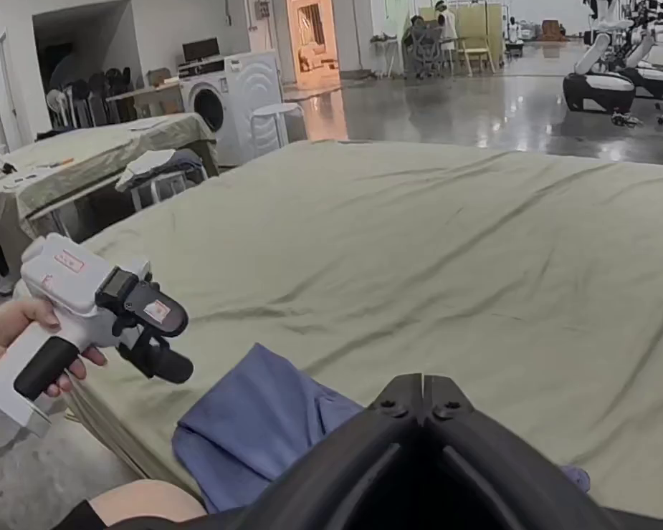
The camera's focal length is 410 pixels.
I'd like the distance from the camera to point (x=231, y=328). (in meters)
around 0.604 m

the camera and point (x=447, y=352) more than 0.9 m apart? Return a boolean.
false

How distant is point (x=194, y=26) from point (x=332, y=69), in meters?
around 2.931 m

